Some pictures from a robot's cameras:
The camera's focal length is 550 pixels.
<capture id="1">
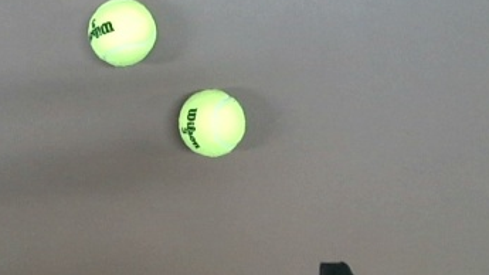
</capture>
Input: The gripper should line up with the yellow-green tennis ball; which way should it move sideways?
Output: Left.
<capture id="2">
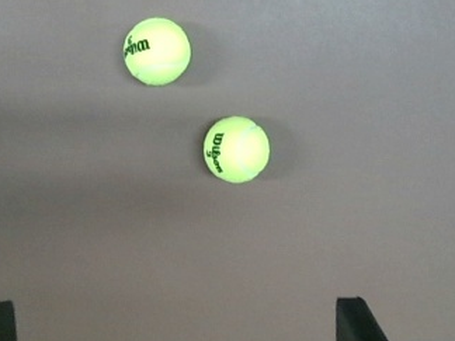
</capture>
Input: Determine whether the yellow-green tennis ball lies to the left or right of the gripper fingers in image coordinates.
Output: Left.
